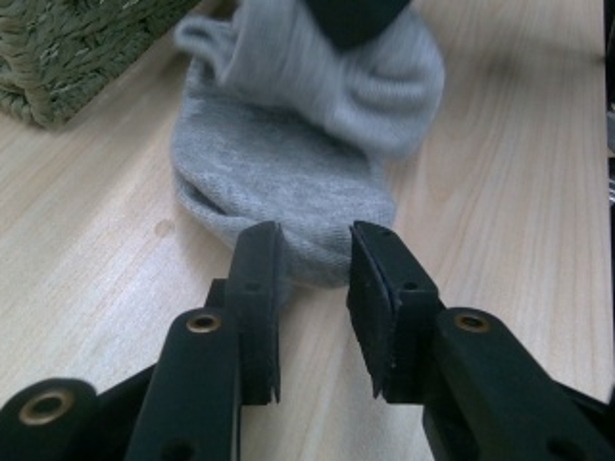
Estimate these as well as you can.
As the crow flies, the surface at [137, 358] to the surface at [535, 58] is twenty-four centimetres.
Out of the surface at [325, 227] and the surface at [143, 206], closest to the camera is the surface at [325, 227].
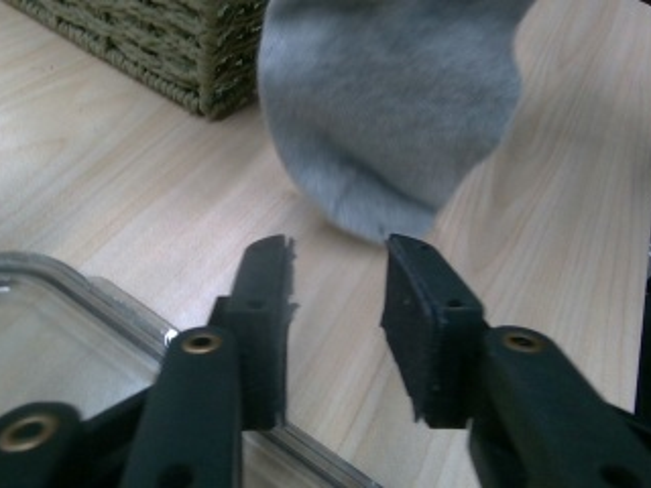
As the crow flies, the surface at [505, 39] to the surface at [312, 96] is six centimetres.
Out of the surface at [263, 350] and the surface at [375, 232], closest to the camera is the surface at [263, 350].
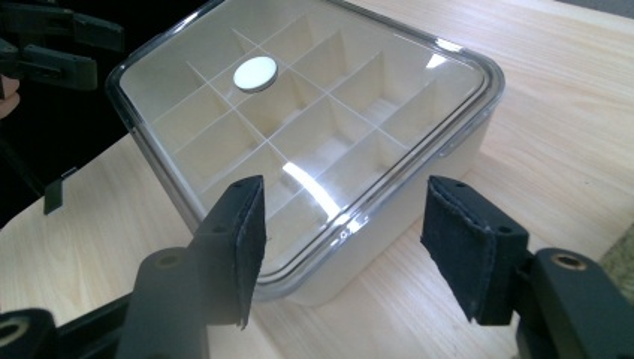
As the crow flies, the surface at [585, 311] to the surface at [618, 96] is twenty-nine centimetres.
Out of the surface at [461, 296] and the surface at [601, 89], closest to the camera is the surface at [461, 296].
